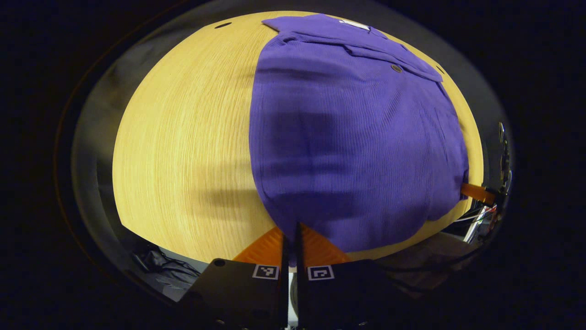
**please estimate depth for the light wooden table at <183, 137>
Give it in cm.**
Roughly 16.7 centimeters.

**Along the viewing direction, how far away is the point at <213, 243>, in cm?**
15.3 centimeters, roughly.

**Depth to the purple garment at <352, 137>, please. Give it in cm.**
The purple garment at <352, 137> sits about 15.0 centimeters away.

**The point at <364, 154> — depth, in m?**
It's about 0.150 meters away.

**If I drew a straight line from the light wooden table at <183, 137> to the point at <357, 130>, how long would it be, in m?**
I get 0.235 meters.

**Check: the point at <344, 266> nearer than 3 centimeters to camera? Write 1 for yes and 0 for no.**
0

